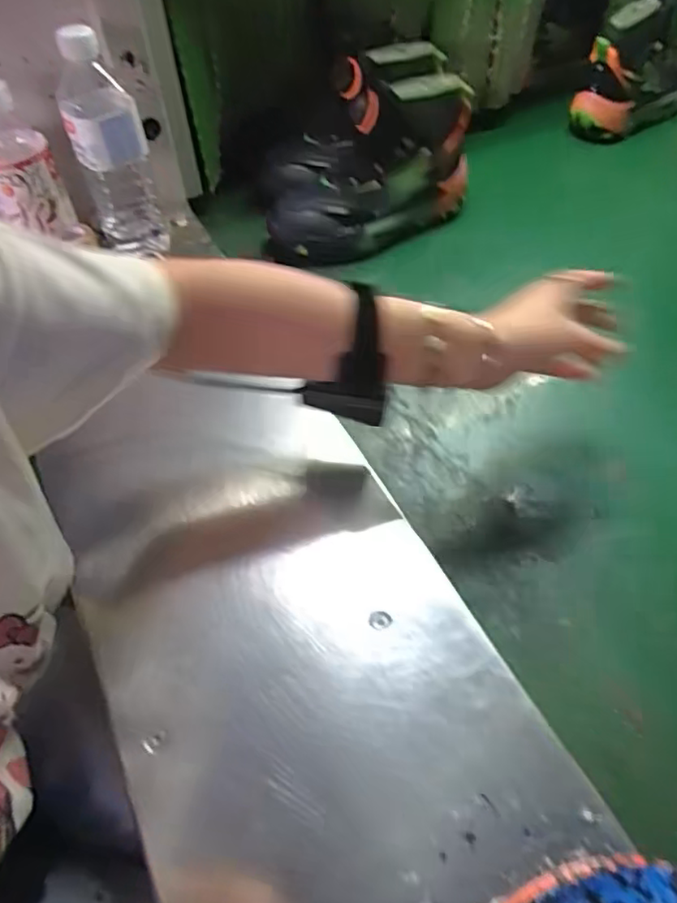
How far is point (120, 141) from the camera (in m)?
0.60
